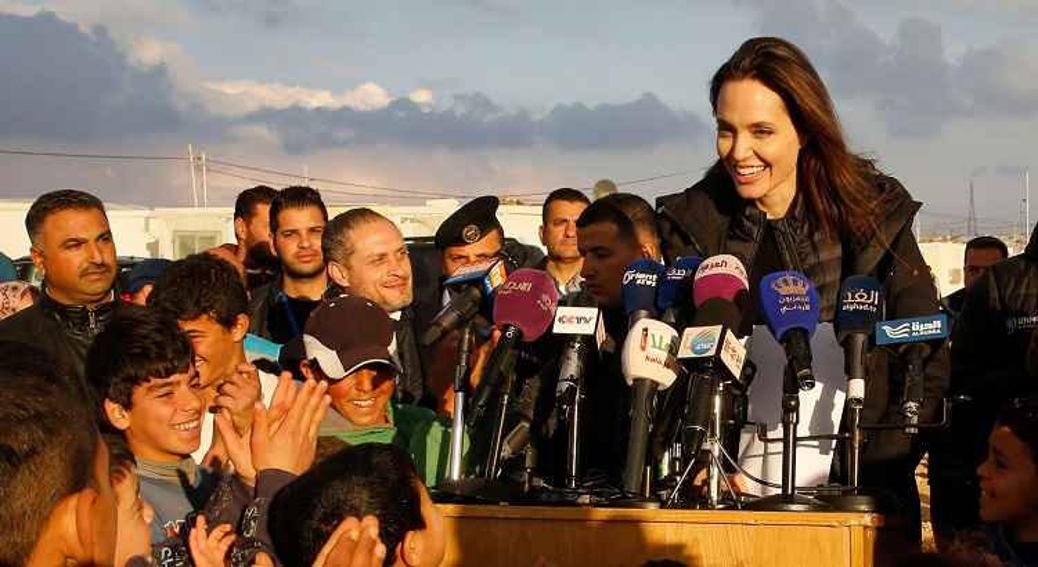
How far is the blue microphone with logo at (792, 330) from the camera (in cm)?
445.7
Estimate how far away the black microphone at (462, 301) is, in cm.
552.3
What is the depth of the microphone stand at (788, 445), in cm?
430.9
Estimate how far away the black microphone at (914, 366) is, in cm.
452.3
